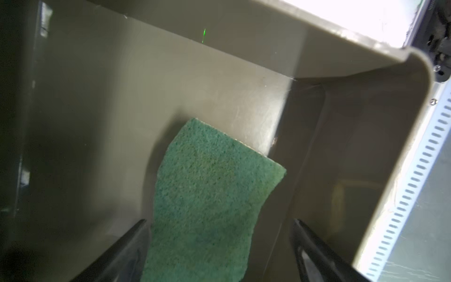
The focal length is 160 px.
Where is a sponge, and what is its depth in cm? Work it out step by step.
Location: (216, 180)
Edge pixels: (155, 194), (252, 234)
Size in the image = sqrt((252 - 155)^2 + (234 - 194)^2) = 105 px
True size ≈ 6.5 cm
Depth = focal length * true size / size in the image = 160 * 6.5 / 105 = 9.9 cm
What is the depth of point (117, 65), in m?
0.099
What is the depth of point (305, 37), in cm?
6.3
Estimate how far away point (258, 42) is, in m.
0.077
